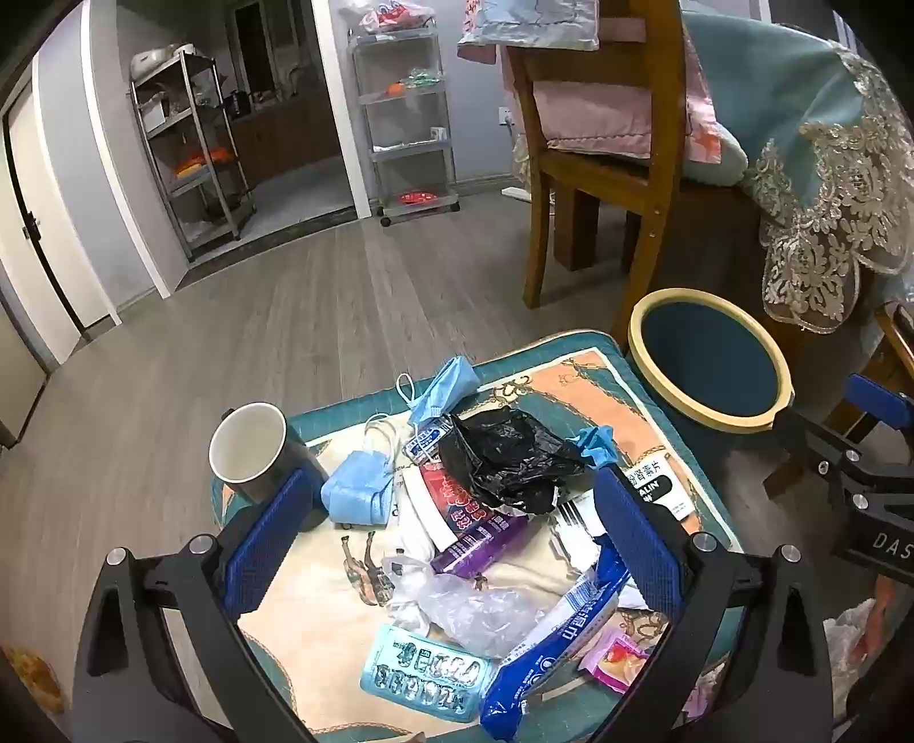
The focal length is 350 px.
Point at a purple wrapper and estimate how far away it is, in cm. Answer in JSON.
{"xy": [484, 543], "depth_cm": 26.0}
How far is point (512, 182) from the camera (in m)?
1.551
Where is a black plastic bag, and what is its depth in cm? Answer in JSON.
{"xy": [502, 455], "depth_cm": 27.7}
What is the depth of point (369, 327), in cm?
89.9
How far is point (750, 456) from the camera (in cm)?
50.6
